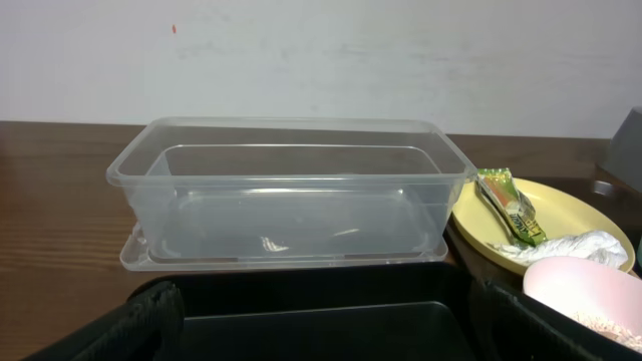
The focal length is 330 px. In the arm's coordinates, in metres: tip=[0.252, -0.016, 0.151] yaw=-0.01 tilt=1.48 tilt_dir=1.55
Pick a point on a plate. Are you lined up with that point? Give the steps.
Plate: pixel (547, 215)
Where the gripper would land if lowered straight down: below the image
Error right in the image ~ 0.293 m
Error up in the image ~ 0.261 m
Image right, in the arm's axes = (cos(yaw), sin(yaw)) = (cos(-0.01), sin(-0.01)) = (1.000, -0.010)
Image up, in the arm's axes = (-sin(yaw), cos(yaw)) = (0.010, 1.000)
Move = error right * image right + error up * image up = 0.293 * (1.000, -0.010) + 0.261 * (0.010, 1.000) = (0.296, 0.258) m
Goal = tip + move = (0.252, -0.016) + (0.296, 0.258) = (0.548, 0.242) m
Length of the move = sqrt(0.296**2 + 0.258**2) = 0.393 m
Lined up (within 0.02 m)? 0.393 >= 0.02, so no
